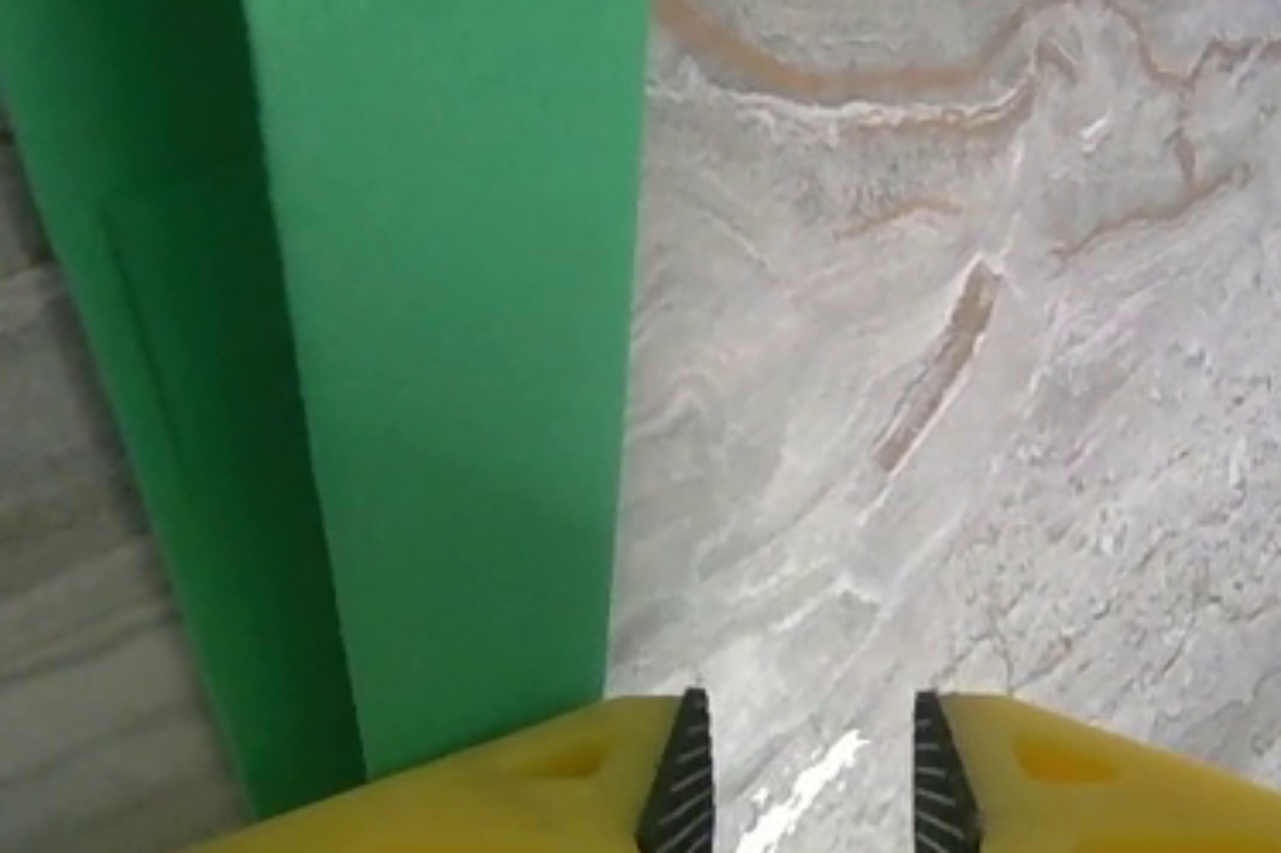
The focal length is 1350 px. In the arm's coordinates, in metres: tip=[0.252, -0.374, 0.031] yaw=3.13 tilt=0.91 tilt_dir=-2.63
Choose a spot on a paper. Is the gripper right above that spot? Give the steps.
Paper: pixel (416, 125)
Going straight down, the gripper lands at: (641, 704)
Gap right in the picture ≈ -0.024 m
Gap up in the picture ≈ 0.044 m
Picture right, in the arm's axes = (cos(yaw), sin(yaw)) = (cos(3.13), sin(3.13)) = (-1.000, 0.012)
Picture up, in the arm's axes = (-sin(yaw), cos(yaw)) = (-0.012, -1.000)
Move = gap right × picture right + gap up × picture up = -0.024 × (-1.000, 0.012) + 0.044 × (-0.012, -1.000) = (0.023, -0.044) m
Target = tip + move = (0.252, -0.374) + (0.023, -0.044) = (0.275, -0.418) m
Distance to move = √(0.023² + (-0.044)²) = 0.050 m
Lined up (within 0.02 m)? 0.050 ≥ 0.02, so no
